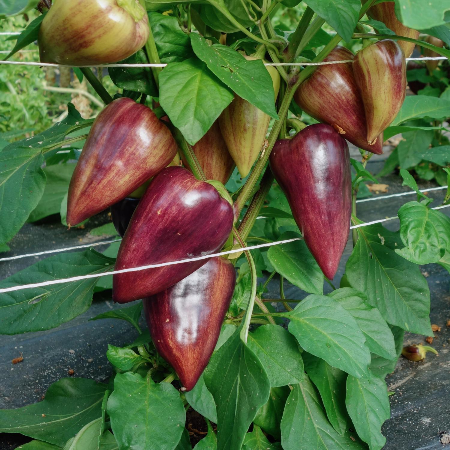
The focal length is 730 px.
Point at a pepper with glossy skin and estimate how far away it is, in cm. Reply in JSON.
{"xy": [316, 190], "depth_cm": 55.4}
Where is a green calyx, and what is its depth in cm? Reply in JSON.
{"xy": [221, 190], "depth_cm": 53.3}
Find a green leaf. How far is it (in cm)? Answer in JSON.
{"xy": [389, 279], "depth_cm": 66.7}
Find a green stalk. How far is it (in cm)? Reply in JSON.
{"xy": [252, 288], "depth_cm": 55.4}
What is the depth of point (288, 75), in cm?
58.7
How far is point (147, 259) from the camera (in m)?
0.510
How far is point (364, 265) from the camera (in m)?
0.673
